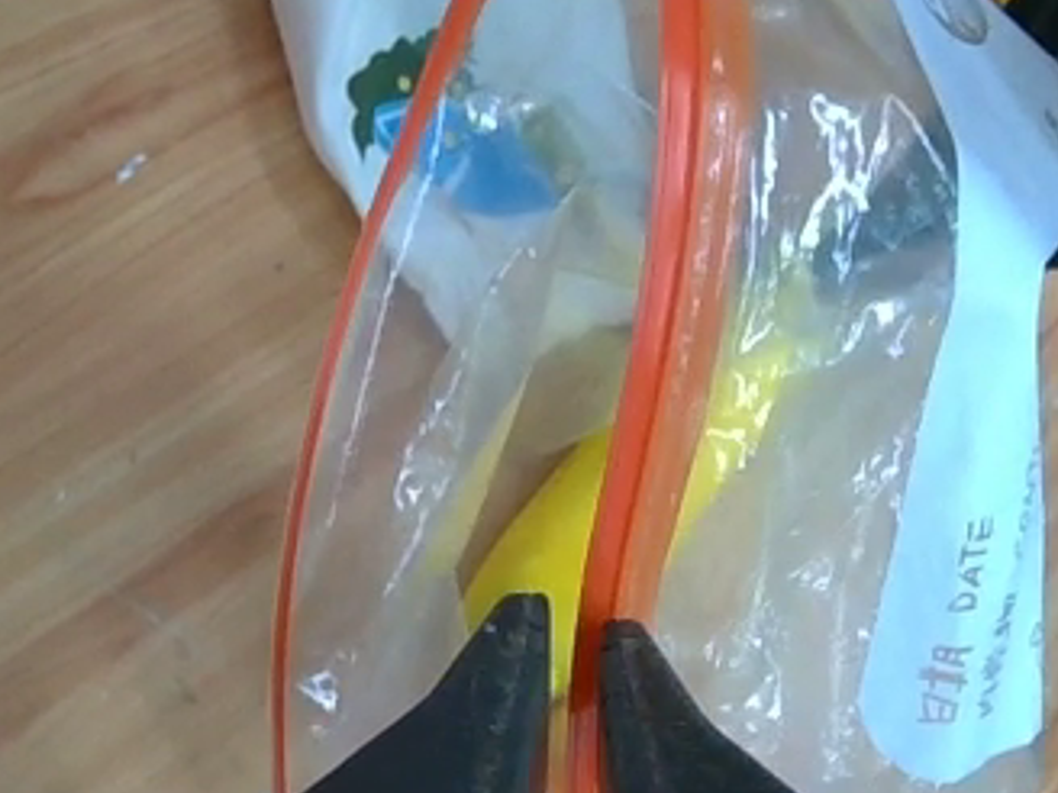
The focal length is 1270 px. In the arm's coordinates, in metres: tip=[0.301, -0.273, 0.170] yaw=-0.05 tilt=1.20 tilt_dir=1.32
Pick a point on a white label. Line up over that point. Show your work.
White label: at (953, 668)
Going straight down, the gripper lands at: (252, 722)
Offset right in the image ≈ 0.048 m
Offset up in the image ≈ -0.002 m
Image right, in the arm's axes = (cos(yaw), sin(yaw)) = (cos(-0.05), sin(-0.05)) = (0.999, -0.050)
Image up, in the arm's axes = (-sin(yaw), cos(yaw)) = (0.050, 0.999)
Move = offset right × image right + offset up × image up = 0.048 × (0.999, -0.050) + (-0.002) × (0.050, 0.999) = (0.048, -0.004) m
New position = tip + move = (0.301, -0.273) + (0.048, -0.004) = (0.349, -0.277) m
Length of the move = √(0.048² + (-0.004)²) = 0.048 m
Lined up before the move (within 0.02 m)? 0.048 ≥ 0.02, so no
